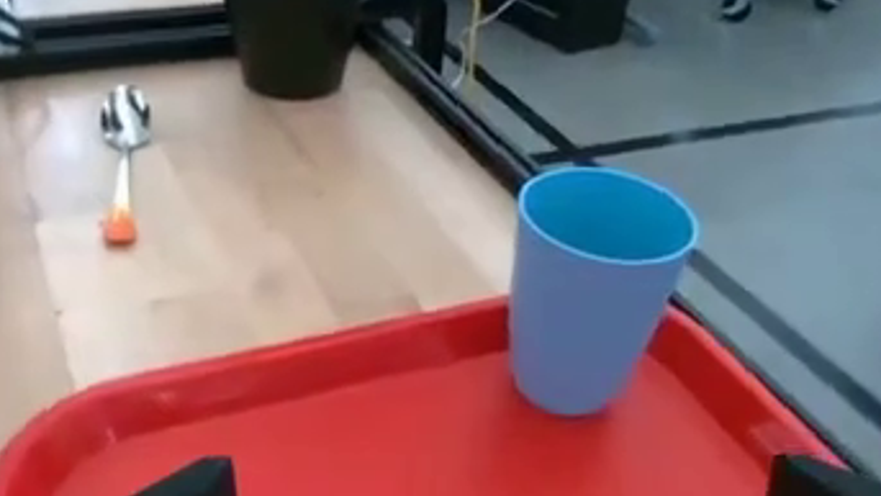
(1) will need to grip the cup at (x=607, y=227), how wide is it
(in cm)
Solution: 6.7
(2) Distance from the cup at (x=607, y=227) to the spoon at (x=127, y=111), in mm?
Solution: 358
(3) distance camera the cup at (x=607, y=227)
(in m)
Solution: 0.392
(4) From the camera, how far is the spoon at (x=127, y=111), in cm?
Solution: 57.1
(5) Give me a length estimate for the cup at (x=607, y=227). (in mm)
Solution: 116
